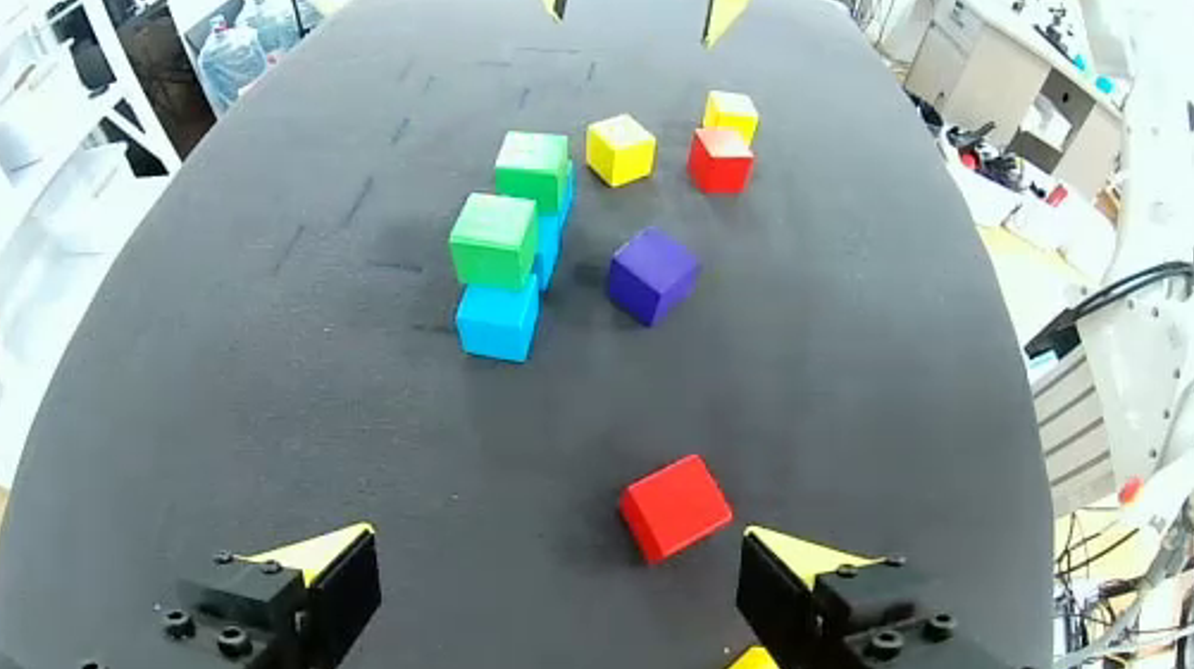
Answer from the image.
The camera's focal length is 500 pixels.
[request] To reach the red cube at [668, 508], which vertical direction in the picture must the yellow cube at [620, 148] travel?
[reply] down
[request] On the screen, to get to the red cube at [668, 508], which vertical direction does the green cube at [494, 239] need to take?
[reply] down
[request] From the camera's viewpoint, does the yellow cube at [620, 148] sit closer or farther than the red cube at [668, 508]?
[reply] farther
